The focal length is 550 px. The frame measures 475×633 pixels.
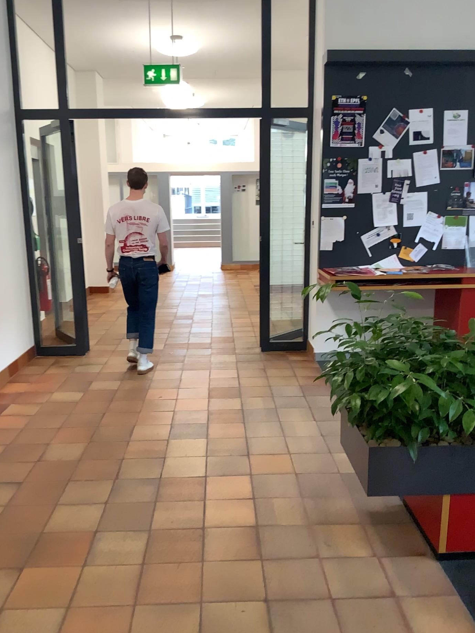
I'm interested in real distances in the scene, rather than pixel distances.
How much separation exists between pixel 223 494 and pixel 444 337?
1365 millimetres

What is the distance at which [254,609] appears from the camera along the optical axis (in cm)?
207

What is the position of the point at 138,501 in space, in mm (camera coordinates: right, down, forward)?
(-505, 947, 2811)

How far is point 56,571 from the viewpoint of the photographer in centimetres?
228

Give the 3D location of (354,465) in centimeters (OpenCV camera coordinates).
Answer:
(52, 66, 244)

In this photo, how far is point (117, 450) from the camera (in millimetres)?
3384

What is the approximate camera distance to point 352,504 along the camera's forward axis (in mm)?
2754

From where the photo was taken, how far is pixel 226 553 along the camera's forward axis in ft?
7.86

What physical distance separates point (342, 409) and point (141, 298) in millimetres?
2844

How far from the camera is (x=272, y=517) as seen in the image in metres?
2.66

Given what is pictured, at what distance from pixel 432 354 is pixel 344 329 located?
1.56 ft

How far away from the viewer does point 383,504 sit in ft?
8.97

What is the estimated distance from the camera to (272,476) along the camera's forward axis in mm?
3051

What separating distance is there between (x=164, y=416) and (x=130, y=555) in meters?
1.54

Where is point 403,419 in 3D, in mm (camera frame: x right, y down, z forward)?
(680, 421, 2258)

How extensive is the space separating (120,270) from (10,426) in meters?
1.67

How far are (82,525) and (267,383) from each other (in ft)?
7.22

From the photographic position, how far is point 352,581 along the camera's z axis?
2.22 meters
